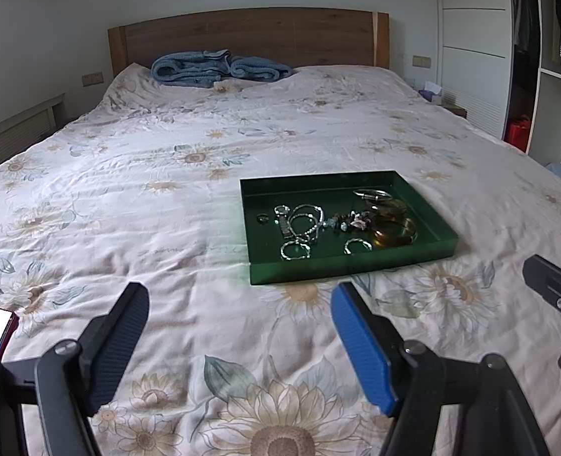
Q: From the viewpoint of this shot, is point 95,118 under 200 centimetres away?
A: yes
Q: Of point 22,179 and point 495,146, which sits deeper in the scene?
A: point 495,146
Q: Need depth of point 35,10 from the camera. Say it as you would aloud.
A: one hundred seventeen centimetres
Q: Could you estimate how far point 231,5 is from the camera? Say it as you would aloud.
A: one hundred fifty-three centimetres
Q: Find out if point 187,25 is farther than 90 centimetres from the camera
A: yes
